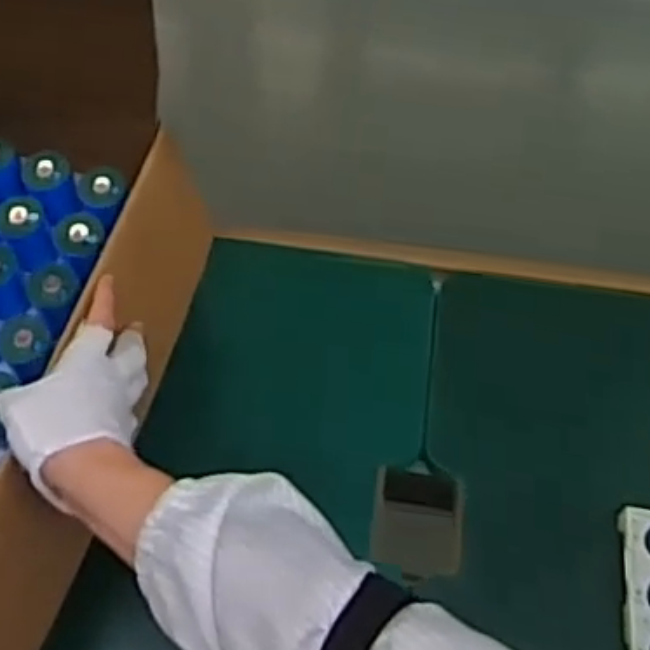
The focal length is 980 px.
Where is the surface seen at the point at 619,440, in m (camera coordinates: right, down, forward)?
(0.320, 0.122, 1.112)

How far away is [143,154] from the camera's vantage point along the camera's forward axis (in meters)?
0.76

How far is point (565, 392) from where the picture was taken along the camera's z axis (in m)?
1.14

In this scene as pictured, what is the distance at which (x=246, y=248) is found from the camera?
3.563 feet

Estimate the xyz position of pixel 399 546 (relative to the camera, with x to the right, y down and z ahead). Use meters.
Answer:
(0.060, 0.180, 0.835)

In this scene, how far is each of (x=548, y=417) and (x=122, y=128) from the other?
0.61 m

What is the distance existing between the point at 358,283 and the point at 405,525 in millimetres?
275

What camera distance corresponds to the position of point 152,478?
573 mm

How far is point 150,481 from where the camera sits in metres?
0.57

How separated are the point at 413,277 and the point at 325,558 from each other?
0.51 m

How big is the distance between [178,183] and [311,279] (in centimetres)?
28.7

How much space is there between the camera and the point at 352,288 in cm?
102.0

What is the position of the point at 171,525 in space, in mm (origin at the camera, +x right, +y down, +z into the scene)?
(-83, 106, 531)

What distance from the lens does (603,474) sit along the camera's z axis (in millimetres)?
1103

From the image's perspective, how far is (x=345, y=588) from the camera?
0.49 meters

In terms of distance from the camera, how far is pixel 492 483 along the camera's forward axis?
45.23 inches
